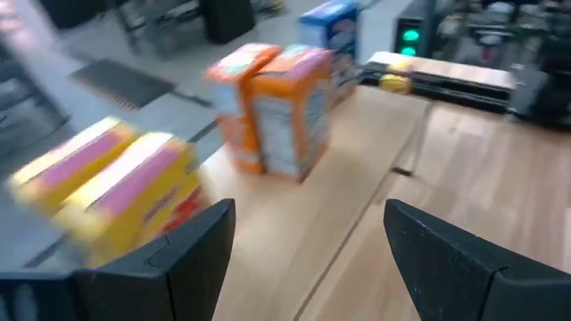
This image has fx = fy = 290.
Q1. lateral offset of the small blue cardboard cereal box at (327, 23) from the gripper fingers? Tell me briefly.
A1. Best guess: 34mm right.

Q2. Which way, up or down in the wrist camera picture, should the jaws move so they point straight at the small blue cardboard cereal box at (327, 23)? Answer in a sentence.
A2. That's a move up.

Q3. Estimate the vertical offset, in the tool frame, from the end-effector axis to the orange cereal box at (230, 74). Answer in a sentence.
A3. Move the gripper 42mm up.

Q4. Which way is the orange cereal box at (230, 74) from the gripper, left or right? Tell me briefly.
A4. Going by the photo, left.

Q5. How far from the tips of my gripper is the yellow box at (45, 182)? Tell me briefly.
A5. 169mm from the fingertips.

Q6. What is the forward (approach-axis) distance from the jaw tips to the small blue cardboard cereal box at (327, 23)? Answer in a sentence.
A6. I'd say 260mm.

